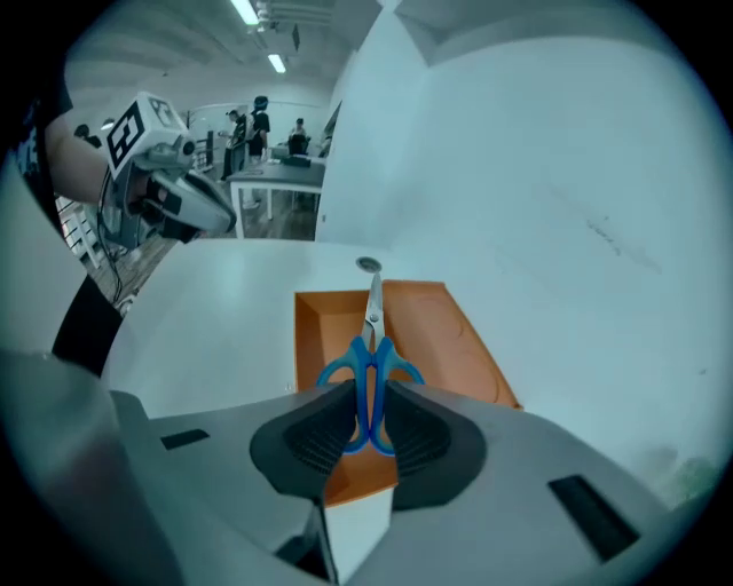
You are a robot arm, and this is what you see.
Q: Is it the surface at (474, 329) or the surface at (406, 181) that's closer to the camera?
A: surface at (474, 329)
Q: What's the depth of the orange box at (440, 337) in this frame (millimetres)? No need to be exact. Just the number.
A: 248
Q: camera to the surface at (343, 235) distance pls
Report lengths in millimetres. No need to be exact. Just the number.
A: 699
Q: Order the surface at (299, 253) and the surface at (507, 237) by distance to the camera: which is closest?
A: surface at (507, 237)
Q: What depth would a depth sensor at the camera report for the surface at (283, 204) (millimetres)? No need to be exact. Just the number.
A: 2615
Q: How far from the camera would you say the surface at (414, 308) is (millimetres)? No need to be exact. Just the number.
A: 279
